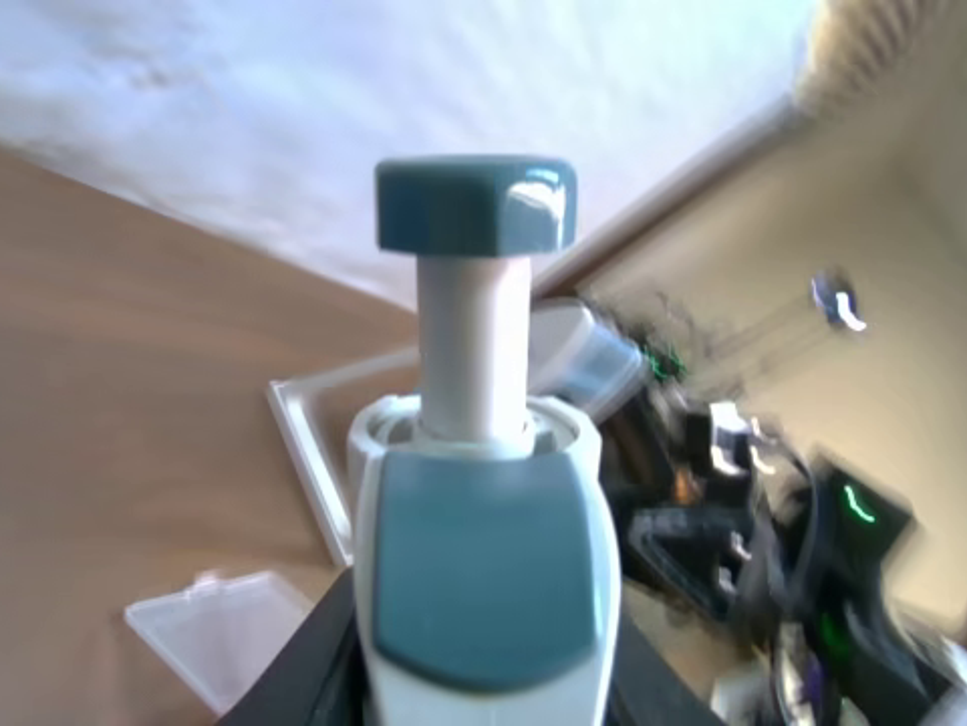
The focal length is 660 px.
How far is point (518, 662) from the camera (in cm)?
6.1
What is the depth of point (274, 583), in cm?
46.3
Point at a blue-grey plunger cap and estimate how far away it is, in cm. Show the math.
Location: (464, 204)
Endpoints: (377, 206), (575, 206)
Apparent size = 575 - 377 = 198 px
Actual size ≈ 2.1 cm
Depth = focal length · actual size / apparent size = 660 · 2.1 / 198 = 7.0 cm
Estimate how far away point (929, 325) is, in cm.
353.9
